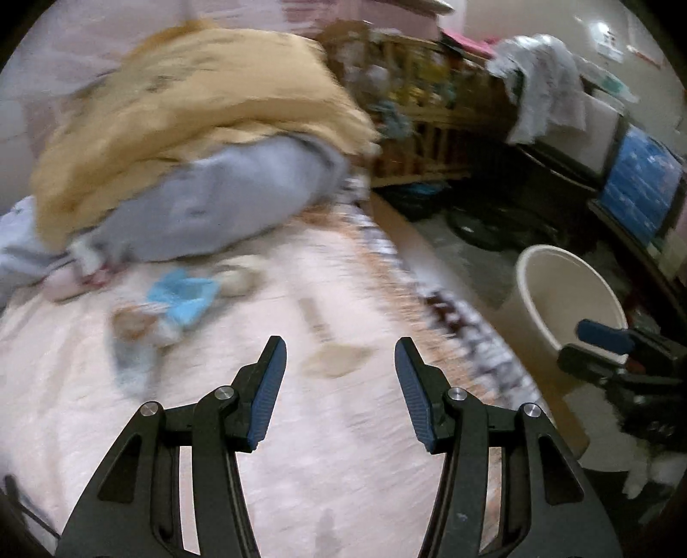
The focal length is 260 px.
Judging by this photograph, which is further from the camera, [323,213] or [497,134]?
[497,134]

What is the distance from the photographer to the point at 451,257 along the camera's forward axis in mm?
1032

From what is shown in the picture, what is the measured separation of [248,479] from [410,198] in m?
1.132

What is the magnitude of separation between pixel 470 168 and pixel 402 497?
134.2 cm

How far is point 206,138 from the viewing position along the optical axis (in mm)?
283

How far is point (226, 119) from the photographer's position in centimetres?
28.6

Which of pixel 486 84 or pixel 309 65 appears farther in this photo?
pixel 486 84

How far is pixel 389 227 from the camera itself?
0.402m

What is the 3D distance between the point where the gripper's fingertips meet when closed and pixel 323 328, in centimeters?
14.8

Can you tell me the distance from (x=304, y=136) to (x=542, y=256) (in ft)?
1.456

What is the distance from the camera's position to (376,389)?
0.727 ft

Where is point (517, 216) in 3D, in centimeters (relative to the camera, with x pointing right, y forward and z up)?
(93.3, 113.4, 33.4)

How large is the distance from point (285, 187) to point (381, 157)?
74.7 cm

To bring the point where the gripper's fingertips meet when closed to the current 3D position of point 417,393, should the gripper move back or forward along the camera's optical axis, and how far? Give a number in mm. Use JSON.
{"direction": "back", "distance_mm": 47}

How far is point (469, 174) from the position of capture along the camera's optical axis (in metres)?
1.130

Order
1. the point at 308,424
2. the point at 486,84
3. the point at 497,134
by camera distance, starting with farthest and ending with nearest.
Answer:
the point at 497,134, the point at 486,84, the point at 308,424

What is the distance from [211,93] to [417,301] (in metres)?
0.384

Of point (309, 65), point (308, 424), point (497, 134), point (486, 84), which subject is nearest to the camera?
point (308, 424)

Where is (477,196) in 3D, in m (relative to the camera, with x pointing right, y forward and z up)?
(0.727, 1.209, 0.440)

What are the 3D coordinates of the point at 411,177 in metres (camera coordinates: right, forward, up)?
(0.311, 1.045, 0.443)

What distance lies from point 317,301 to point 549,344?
29.7cm

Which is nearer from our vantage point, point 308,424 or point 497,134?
point 308,424

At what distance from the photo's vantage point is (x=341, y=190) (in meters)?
0.419

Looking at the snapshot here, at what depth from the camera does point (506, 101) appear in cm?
87.5

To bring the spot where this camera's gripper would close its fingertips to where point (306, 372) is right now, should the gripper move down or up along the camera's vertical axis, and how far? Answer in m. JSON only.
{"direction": "down", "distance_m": 0.055}

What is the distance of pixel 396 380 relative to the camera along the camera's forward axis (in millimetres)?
225

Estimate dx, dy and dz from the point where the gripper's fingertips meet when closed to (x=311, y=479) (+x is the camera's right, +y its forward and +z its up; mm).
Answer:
(-22, 38, -126)
